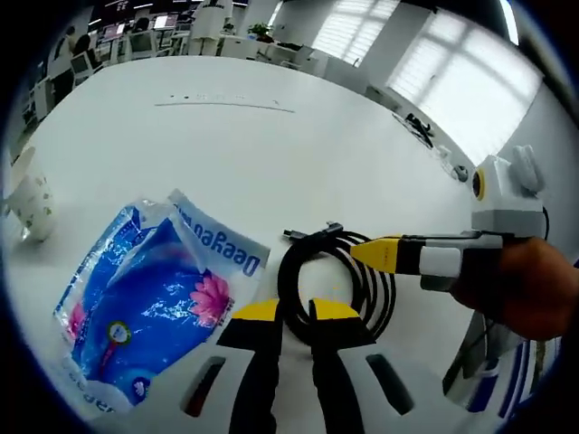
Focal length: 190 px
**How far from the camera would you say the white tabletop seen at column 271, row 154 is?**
0.252 metres from the camera.

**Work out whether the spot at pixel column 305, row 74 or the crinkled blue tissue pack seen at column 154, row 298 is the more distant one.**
The spot at pixel column 305, row 74 sits farther back.

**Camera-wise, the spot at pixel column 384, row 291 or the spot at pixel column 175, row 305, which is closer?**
That's the spot at pixel column 175, row 305.

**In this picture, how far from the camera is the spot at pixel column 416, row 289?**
I'd estimate 0.205 metres.

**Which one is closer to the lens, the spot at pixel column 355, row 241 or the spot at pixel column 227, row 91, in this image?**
The spot at pixel column 355, row 241, I think.

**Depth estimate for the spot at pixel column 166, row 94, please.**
Maybe 0.264 metres.

